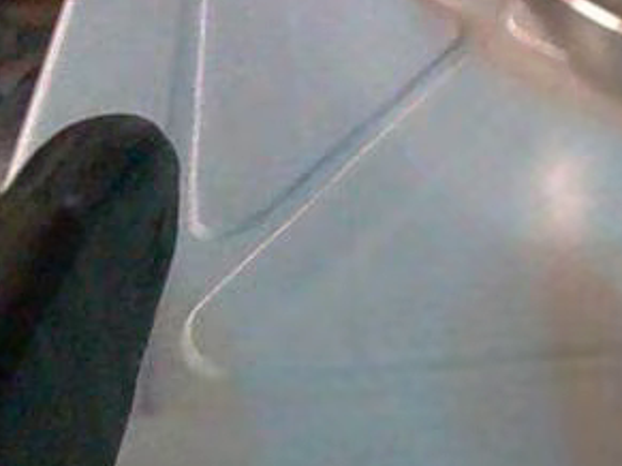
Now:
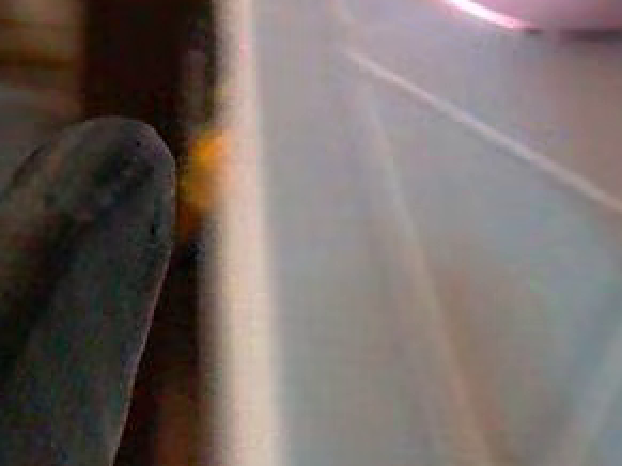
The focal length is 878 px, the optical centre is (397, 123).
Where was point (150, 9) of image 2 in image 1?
out of view
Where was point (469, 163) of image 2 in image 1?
out of view
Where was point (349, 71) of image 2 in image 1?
out of view
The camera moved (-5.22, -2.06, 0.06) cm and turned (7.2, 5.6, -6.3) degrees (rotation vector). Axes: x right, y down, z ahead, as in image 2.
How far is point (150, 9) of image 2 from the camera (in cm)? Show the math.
Match in image 1: out of view, so can't triangulate
Estimated depth ≈ 47.4 cm
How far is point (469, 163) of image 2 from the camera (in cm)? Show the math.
Match in image 1: out of view, so can't triangulate
Estimated depth ≈ 21.9 cm
